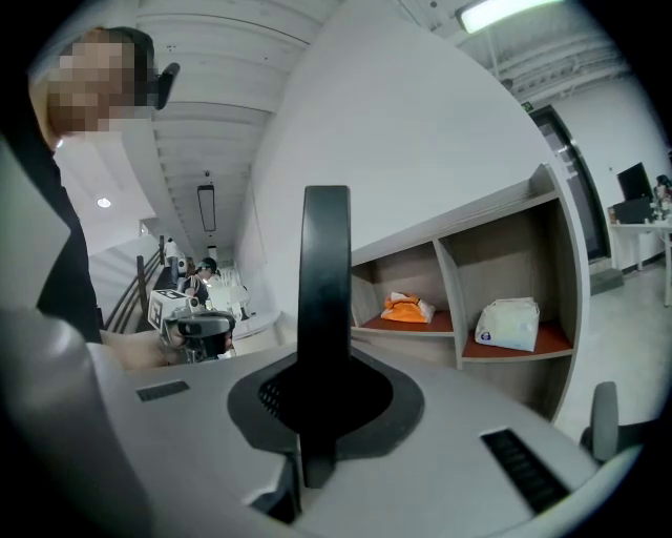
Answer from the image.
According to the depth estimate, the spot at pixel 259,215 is 1.67 m from the camera.
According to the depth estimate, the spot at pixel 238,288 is 1.56 m from the camera.
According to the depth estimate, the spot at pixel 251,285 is 2.72 m from the camera.
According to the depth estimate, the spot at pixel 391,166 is 0.46 m from the camera.
